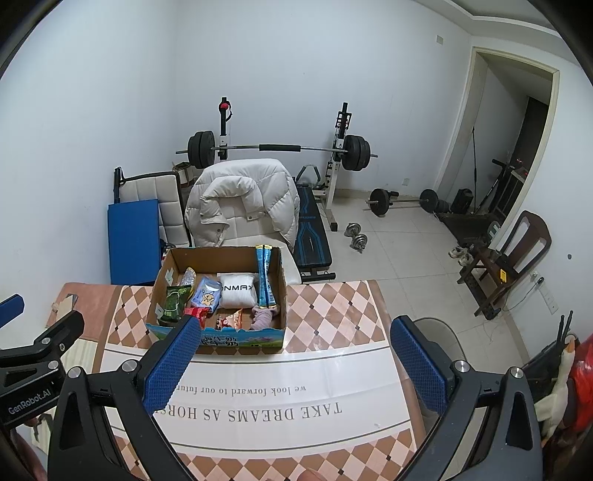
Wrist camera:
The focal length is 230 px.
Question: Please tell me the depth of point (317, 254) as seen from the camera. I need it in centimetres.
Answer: 166.3 cm

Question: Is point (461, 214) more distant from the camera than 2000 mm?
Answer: Yes

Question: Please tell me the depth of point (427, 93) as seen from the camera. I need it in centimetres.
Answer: 168.2 cm

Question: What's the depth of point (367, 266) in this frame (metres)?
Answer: 1.791 m

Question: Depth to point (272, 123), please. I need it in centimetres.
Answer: 187.4 cm

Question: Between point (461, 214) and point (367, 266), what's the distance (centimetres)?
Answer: 199.9 cm

